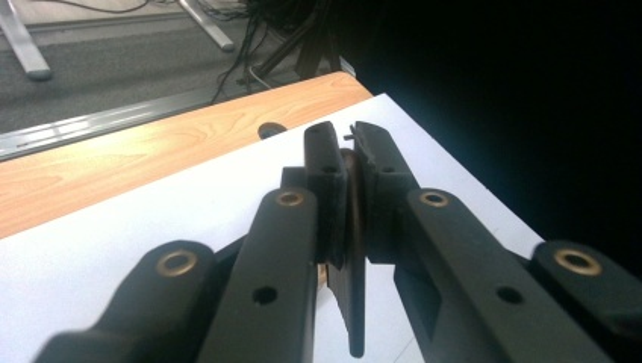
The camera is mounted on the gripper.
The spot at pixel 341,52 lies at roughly 153 cm from the camera.
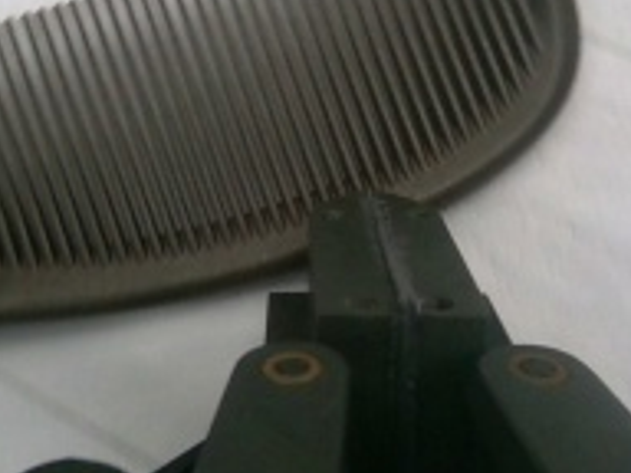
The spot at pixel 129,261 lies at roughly 12 cm from the camera.
